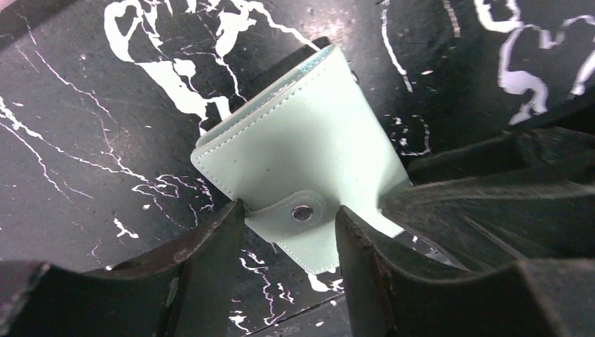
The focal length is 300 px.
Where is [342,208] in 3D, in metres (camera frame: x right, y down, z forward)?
(0.022, 0.016, 0.133)

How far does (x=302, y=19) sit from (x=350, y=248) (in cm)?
8.9

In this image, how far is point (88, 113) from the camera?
0.403ft

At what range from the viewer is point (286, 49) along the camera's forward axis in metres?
0.124

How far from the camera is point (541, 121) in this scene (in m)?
0.126

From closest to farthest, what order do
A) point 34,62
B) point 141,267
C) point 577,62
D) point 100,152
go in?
point 141,267 → point 34,62 → point 100,152 → point 577,62

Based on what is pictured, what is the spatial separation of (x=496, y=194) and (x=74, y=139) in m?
0.166

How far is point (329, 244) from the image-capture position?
0.164 metres

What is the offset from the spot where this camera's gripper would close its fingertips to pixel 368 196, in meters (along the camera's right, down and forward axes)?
(0.040, -0.005, 0.000)

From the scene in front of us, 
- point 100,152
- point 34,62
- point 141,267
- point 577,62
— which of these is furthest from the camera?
point 577,62

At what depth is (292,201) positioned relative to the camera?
0.464ft

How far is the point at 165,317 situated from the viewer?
0.060m

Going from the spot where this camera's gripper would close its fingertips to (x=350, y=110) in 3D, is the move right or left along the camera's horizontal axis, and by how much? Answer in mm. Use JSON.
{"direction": "right", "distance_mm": 27}

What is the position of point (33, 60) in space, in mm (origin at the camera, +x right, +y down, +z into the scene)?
(-94, -41, 109)

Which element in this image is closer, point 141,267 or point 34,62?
point 141,267

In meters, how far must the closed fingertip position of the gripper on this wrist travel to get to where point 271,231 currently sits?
0.015

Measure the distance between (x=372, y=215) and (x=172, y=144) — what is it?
0.341ft

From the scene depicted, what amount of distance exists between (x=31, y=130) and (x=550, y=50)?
0.237 meters

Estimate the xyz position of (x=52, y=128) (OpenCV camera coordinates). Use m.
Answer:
(-0.099, -0.018, 0.123)

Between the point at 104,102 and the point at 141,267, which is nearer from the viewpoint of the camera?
the point at 141,267

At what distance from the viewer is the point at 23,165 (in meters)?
0.129

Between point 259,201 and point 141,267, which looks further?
point 259,201

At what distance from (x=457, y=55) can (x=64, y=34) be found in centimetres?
16.1

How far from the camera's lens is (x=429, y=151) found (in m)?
0.167

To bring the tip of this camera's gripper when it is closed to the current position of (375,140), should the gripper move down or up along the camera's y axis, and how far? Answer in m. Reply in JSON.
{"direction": "up", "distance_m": 0.032}

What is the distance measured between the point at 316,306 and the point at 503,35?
0.673 feet

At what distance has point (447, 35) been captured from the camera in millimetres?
133
